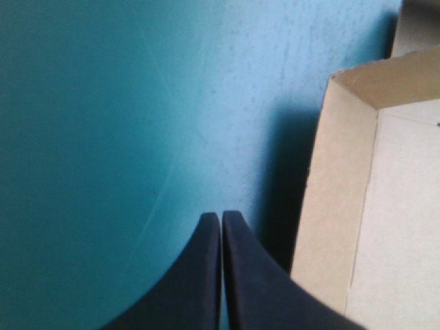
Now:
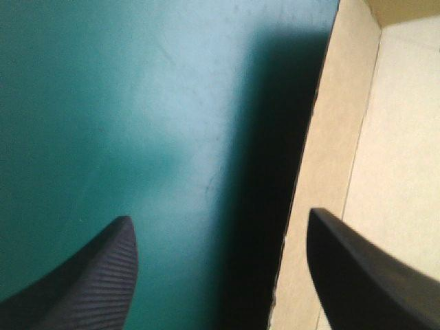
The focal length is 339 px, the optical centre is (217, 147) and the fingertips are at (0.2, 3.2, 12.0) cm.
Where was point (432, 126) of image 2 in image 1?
[431, 192]
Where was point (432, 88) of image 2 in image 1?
[432, 157]
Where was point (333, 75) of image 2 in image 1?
[325, 154]
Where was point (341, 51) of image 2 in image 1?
[331, 135]
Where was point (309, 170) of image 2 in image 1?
[308, 230]
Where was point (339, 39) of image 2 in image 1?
[328, 127]
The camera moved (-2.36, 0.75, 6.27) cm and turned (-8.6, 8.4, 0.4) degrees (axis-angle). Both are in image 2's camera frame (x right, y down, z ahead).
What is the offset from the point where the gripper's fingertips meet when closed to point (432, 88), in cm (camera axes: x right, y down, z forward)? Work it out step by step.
Same point in image 1: (432, 157)
Lens distortion: small
With the camera's turn undone = (432, 157) rotated by (8.6, -8.4, -0.4) degrees = (369, 106)
Disparity in x = 369 - 432 = -63 px
Pixels from centre = 369 - 217 = 152 px
Depth = (focal length × move right - pixels from centre × move ahead) / disparity = (339 × (-2.36) - 152 × 6.27) / (-63) = (-800.04 - 953.04) / (-63) = -1753.08 / (-63) = 27.8 cm
Right of the camera ≈ 17.4 cm
Down from the camera ≈ -4.8 cm
From the fingertips = (right, down, depth) - fingertips = (17.4, -4.8, 27.8) - (0.2, 3.2, 12.0) = (17.2, -8.0, 15.8) cm
Would closing now pinch that exact spot? no
